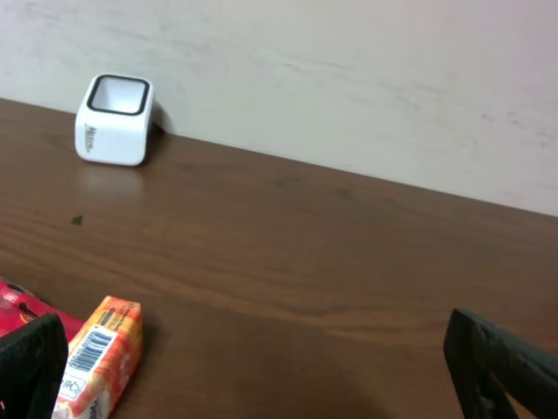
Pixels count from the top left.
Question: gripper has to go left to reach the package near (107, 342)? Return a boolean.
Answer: true

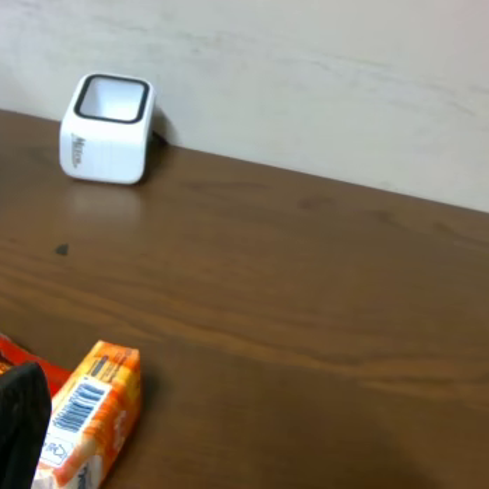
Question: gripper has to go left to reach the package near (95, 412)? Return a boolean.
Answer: true

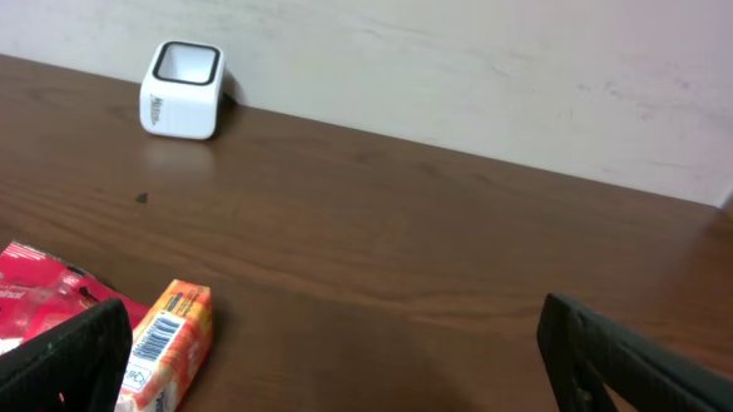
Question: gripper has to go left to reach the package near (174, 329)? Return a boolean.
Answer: true

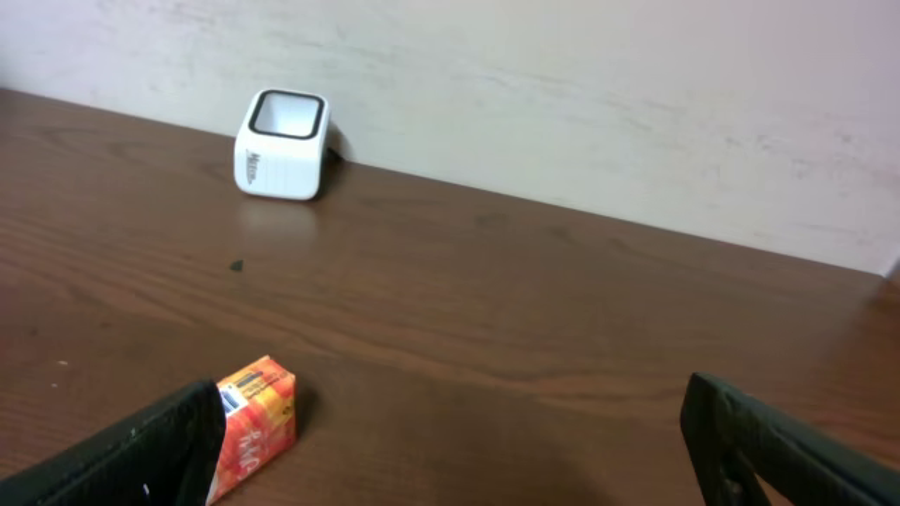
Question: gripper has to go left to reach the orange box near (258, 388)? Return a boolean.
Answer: true

